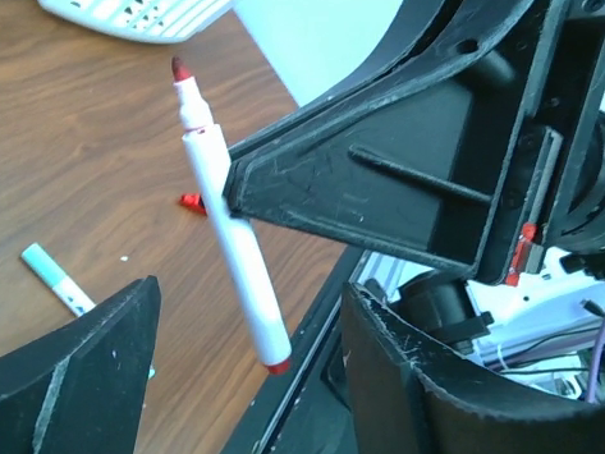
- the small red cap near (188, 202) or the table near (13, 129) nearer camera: the table
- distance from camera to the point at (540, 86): 6.0 in
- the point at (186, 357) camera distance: 15.4 in
